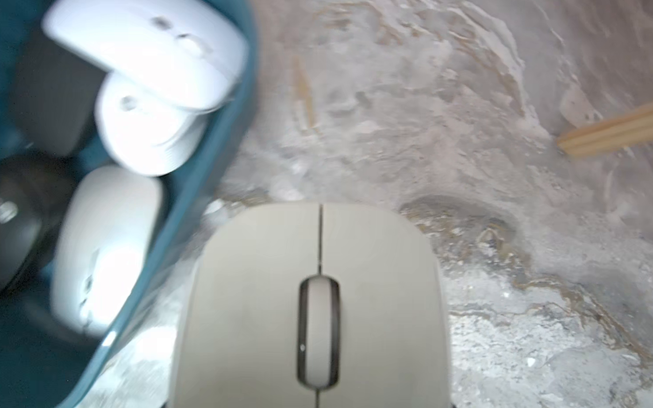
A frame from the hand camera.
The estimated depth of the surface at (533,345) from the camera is 21.0 centimeters.
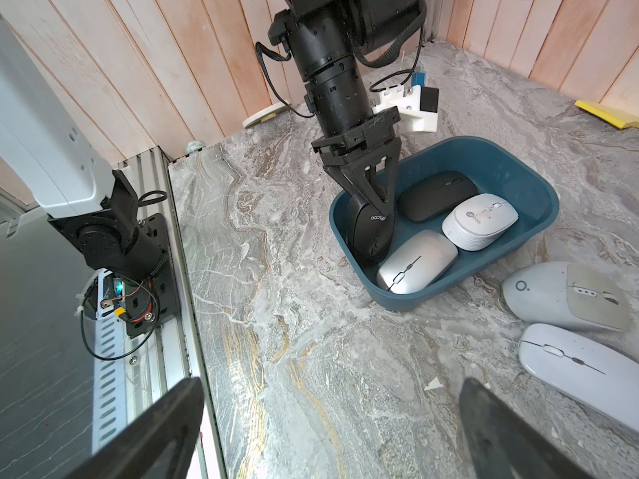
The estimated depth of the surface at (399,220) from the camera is 39.6 centimeters.
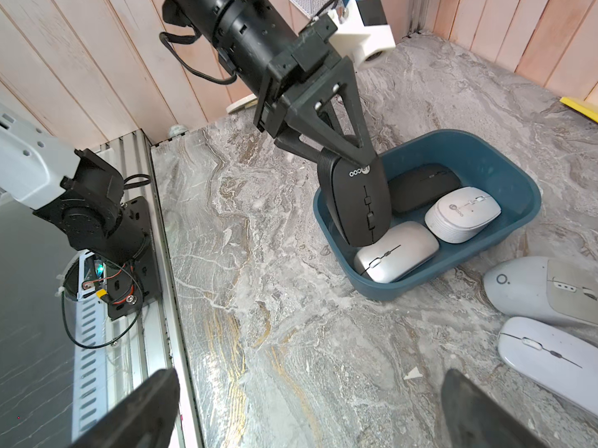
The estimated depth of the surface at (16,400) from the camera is 35.2 centimeters.
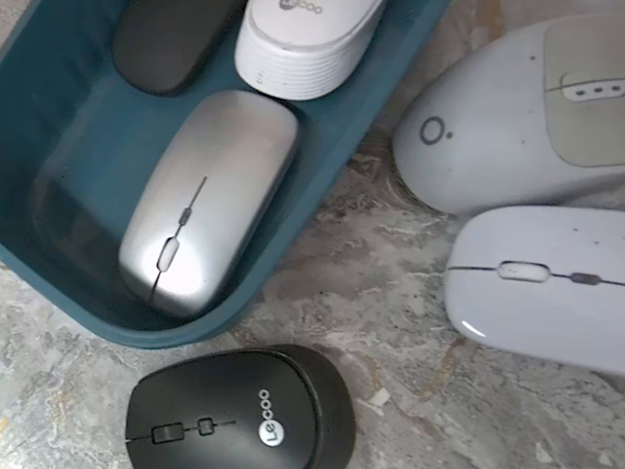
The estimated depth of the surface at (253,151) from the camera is 26.8 centimeters.
